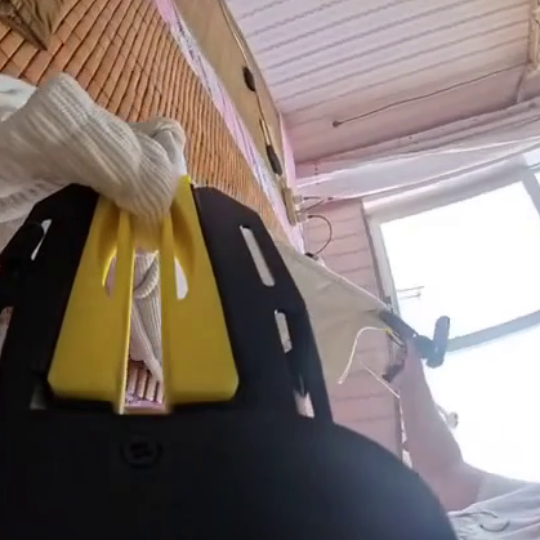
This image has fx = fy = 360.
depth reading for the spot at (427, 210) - 2.4 meters
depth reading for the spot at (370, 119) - 2.3 meters
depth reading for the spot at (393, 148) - 2.4 meters
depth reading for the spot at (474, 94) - 2.2 meters
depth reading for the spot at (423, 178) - 2.3 meters
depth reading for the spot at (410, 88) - 2.1 meters
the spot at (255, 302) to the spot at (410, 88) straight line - 2.5 meters
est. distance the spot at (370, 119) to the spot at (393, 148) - 0.3 meters
